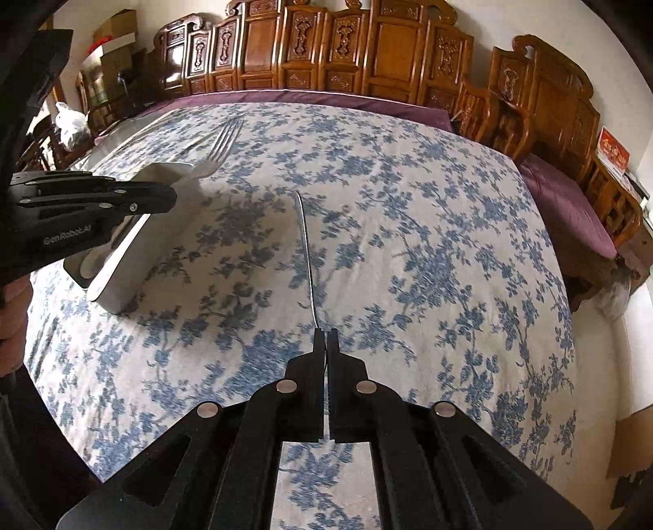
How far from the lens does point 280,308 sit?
8.76 inches

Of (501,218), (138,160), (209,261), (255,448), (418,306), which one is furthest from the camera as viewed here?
(138,160)

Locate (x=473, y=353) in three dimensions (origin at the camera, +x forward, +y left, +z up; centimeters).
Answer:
(19.7, -13.9, -7.3)

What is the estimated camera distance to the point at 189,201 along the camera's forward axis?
0.272 m

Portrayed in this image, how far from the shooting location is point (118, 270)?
0.191 meters

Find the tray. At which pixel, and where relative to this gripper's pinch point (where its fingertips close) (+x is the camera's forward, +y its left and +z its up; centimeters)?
(123, 265), offset (6.7, 20.8, 4.6)

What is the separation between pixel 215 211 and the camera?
0.970ft

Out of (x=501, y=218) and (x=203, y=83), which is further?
(x=203, y=83)

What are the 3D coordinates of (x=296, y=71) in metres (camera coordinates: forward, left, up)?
(0.949, 0.141, 1.023)

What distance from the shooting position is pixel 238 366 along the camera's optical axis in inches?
7.50

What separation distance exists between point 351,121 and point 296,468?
583mm

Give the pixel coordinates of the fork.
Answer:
(223, 141)

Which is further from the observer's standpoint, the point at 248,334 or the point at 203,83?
the point at 203,83

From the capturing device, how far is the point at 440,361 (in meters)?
0.195

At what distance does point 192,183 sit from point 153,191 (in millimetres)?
160

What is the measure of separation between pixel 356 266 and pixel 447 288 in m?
0.098

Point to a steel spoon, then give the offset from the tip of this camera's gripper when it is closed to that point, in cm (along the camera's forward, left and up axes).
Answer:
[306,249], offset (13.2, 2.0, 6.4)

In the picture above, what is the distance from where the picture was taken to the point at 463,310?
0.223 metres

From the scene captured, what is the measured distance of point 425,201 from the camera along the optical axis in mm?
316

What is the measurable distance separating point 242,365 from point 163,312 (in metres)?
0.104
